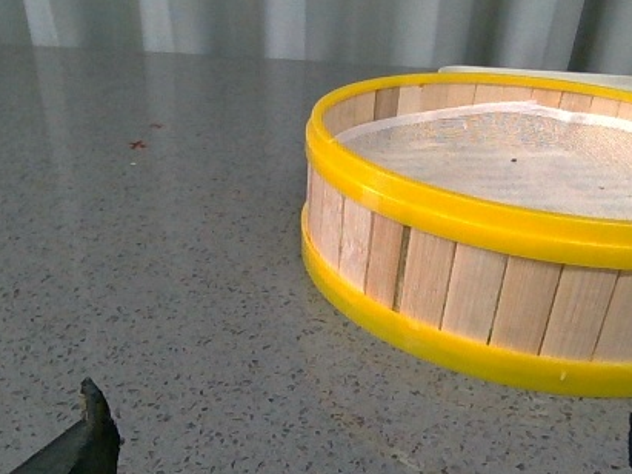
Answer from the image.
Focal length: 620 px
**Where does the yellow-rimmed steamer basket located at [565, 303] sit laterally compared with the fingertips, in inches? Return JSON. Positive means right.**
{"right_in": 3.0}

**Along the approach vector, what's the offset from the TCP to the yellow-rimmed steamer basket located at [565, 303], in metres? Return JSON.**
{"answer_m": 0.100}

